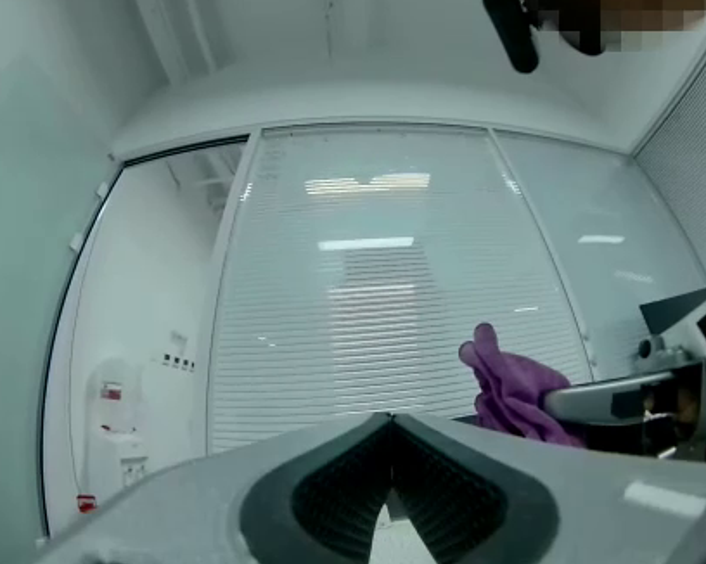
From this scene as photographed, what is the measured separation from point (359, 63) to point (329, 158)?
1185 mm

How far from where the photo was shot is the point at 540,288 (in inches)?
31.75

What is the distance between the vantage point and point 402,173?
1.087 meters

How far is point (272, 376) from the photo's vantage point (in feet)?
2.417

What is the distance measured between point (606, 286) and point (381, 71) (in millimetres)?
1926

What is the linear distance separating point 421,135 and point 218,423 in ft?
4.880

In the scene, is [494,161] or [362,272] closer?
[362,272]

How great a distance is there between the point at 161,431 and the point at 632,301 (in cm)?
223.4

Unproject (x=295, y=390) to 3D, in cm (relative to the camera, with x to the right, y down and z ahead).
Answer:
(-17.1, 30.8, 71.6)

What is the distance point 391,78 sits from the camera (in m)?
1.525

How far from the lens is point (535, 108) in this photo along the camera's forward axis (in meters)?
1.424

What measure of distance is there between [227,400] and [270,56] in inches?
98.59

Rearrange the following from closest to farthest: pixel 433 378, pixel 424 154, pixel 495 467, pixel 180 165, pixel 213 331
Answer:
pixel 495 467 < pixel 433 378 < pixel 213 331 < pixel 424 154 < pixel 180 165

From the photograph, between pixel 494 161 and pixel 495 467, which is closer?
pixel 495 467

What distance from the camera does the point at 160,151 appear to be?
1.282 m

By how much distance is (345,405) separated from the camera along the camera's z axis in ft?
2.259

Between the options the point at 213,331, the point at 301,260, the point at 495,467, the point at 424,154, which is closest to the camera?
the point at 495,467

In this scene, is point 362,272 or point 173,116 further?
point 173,116

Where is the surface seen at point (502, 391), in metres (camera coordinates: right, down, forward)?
(0.112, 0.085, 0.169)

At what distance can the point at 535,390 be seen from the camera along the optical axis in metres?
0.155

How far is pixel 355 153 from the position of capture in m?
1.164

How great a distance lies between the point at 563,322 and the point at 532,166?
87.0 cm

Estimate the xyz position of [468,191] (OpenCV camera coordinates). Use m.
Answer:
(0.492, -0.402, 1.032)
